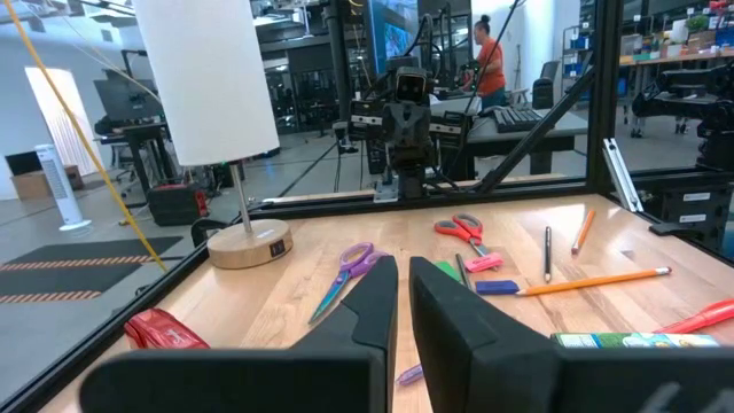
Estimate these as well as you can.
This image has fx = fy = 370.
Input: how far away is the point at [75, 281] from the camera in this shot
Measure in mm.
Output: The point at [75, 281] sits about 2692 mm away.
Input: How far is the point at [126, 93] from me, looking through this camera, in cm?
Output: It's roughly 372.6 cm from the lens.
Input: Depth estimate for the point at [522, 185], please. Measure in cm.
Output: Estimated at 78.2 cm.
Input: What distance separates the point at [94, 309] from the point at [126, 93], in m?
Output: roughly 2.425 m
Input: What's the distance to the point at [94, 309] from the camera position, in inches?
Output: Close to 89.8 in.
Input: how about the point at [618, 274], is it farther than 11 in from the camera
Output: yes
